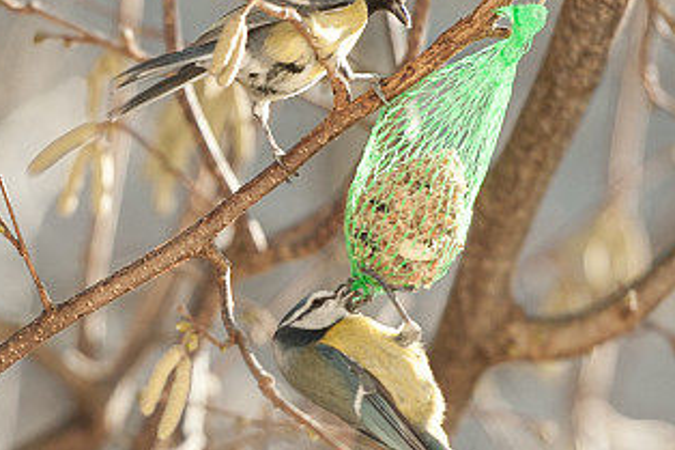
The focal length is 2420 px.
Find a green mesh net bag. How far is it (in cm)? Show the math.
Location: (431, 164)
Opposite edges: (362, 291), (519, 5)
Size in the image = sqrt((519 - 362)^2 + (291 - 5)^2) = 326 px
True size ≈ 13.2 cm
Depth = focal length * true size / size in the image = 2420 * 13.2 / 326 = 98.0 cm
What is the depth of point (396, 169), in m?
0.977
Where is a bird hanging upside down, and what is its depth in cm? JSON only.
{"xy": [379, 390], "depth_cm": 94.0}
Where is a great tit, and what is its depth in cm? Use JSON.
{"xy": [289, 44], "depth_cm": 98.5}
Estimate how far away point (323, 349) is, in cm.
95.4
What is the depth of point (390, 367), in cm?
95.7
